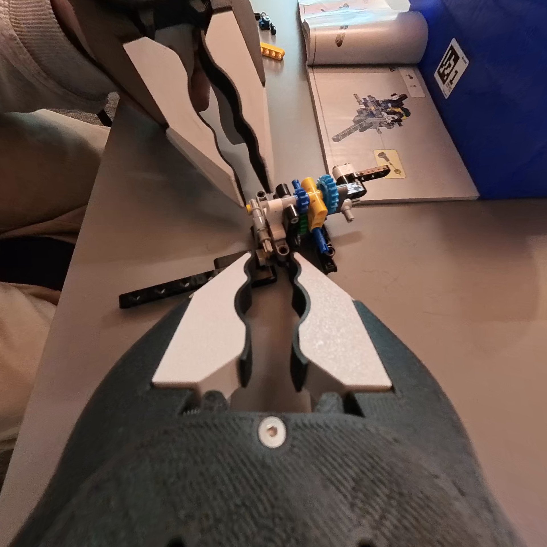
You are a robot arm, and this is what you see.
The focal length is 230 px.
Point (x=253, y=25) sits 5.6 in from the camera.
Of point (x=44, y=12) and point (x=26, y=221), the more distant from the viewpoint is point (x=26, y=221).
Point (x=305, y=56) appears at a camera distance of 10.8 in.
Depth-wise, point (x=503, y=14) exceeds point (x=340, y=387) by 4.0 in.
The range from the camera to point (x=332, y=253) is 6.1 in.
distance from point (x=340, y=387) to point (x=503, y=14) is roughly 11.2 in
